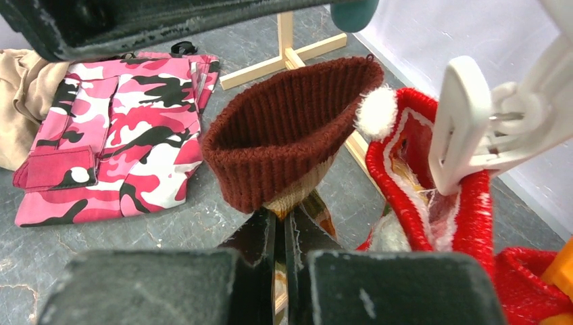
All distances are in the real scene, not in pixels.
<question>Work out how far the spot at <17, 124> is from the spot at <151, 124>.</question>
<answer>My estimate is 21.7 cm.</answer>
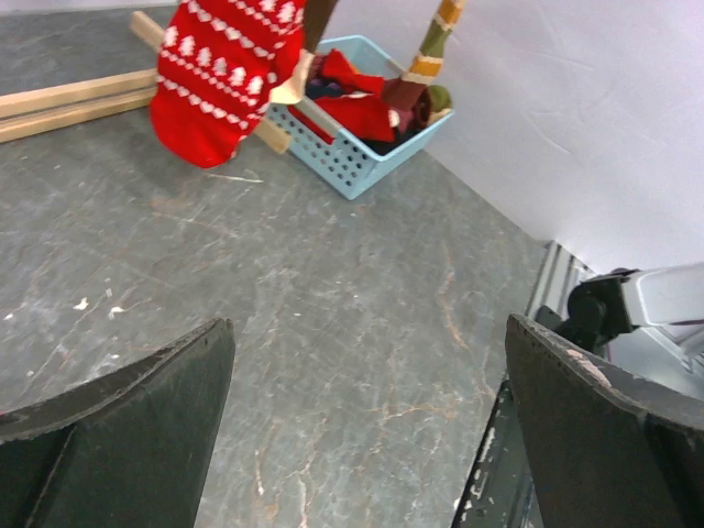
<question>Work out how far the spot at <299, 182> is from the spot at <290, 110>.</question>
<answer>My estimate is 8.9 cm.</answer>
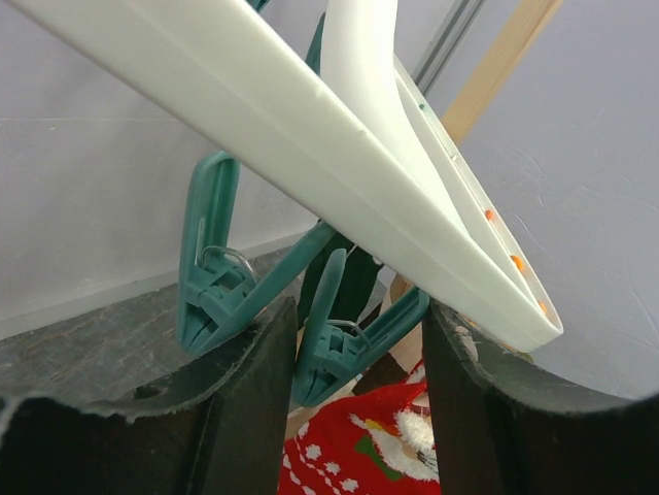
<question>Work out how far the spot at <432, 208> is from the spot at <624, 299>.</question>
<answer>My estimate is 64.6 cm.</answer>
